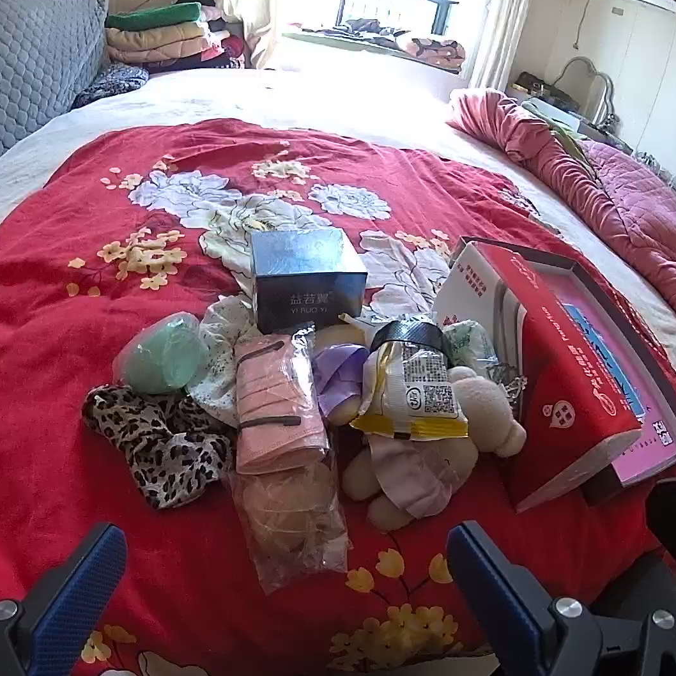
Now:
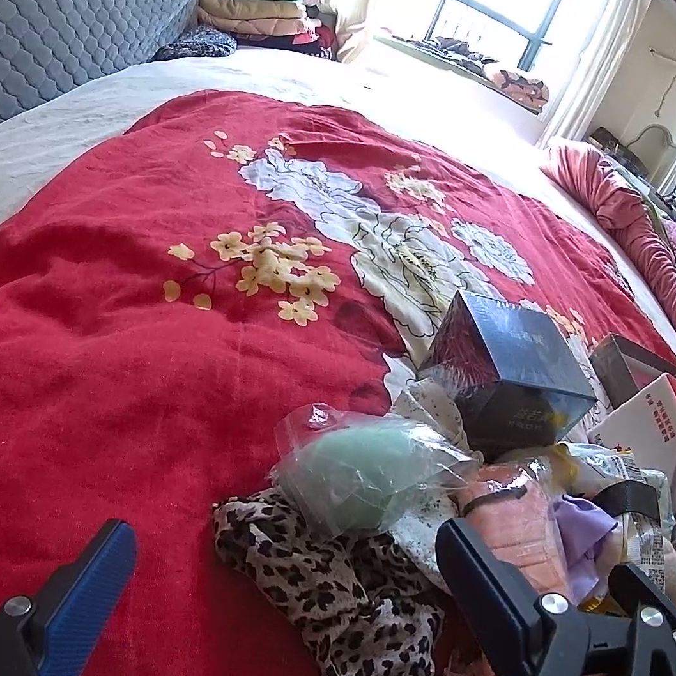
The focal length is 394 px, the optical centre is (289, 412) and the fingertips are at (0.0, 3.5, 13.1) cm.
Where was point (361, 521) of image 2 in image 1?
[152, 378]
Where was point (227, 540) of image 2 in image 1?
[87, 410]
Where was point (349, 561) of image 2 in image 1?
[162, 413]
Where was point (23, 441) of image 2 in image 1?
out of view
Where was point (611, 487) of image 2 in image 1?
[381, 332]
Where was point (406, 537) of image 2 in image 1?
[196, 391]
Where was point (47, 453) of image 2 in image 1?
out of view
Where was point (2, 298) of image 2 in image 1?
out of view
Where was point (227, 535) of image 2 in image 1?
[86, 407]
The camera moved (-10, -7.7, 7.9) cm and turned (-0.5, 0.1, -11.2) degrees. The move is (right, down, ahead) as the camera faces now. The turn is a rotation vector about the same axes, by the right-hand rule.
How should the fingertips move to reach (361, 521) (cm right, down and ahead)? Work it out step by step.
In image 1: (152, 378)
Lens distortion: small
With the camera's turn undone = (152, 378) rotated by (0.5, -0.1, 11.2) degrees = (161, 348)
Parallax in x = 161 − 361 = -200 px
Pixels from centre = 161 − 289 = -128 px
Depth = (focal length × move right − pixels from centre × move ahead) ÷ parallax = (394 × (-10) − (-128) × 7.9) ÷ (-200) = (-3940 − (-1011.2)) ÷ (-200) = -2928.8 ÷ (-200) = 14.6 cm
Right of the camera ≈ 2.8 cm
Down from the camera ≈ 4.2 cm
From the fingertips = (right, down, depth) − fingertips = (2.8, 4.2, 14.6) − (0.0, 3.5, 13.1) = (2.8, 0.7, 1.5) cm
Is that point where the fingertips would close? maybe
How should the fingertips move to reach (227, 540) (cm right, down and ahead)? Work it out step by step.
In image 1: (87, 410)
Lens distortion: too large to triangulate
Depth ≈ 13.9 cm
Right of the camera ≈ -2.3 cm
Down from the camera ≈ 4.7 cm
From the fingertips = (right, down, depth) − fingertips = (-2.3, 4.7, 13.9) − (0.0, 3.5, 13.1) = (-2.3, 1.2, 0.8) cm
Is that point where the fingertips would close? maybe
